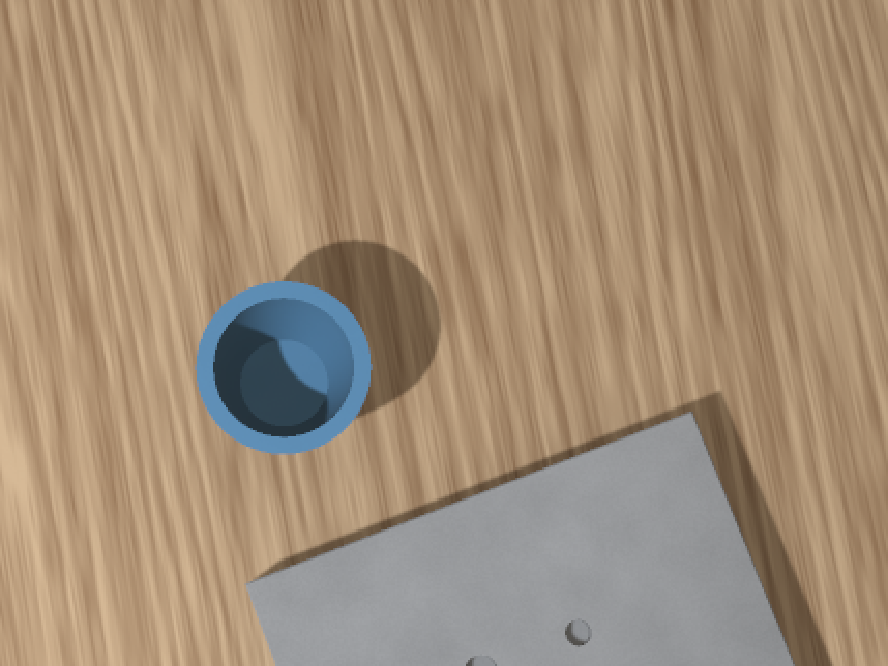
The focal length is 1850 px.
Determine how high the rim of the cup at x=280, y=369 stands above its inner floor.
~3.4 cm

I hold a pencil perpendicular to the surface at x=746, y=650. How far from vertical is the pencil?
~0°

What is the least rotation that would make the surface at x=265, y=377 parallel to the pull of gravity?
~90°

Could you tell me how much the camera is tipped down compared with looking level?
~80°

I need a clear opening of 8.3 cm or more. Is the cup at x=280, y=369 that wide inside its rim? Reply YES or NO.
NO

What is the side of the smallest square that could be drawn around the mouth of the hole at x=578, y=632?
~0.7 cm

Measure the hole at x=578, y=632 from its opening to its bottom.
~0.4 cm

